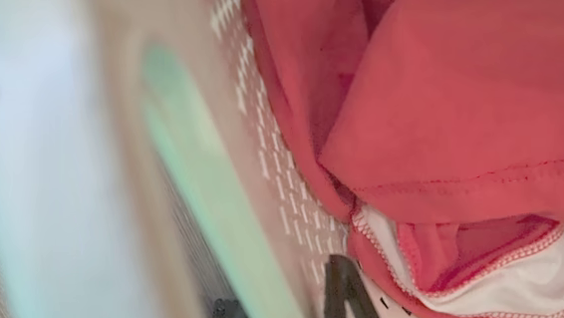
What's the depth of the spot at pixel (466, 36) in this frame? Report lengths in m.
0.116 m

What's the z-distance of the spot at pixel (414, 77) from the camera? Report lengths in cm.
12.4 cm

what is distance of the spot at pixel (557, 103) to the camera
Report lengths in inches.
4.9 in

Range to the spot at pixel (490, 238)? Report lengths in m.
0.158 m

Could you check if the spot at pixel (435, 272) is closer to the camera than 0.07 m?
No

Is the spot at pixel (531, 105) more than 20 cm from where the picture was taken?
No

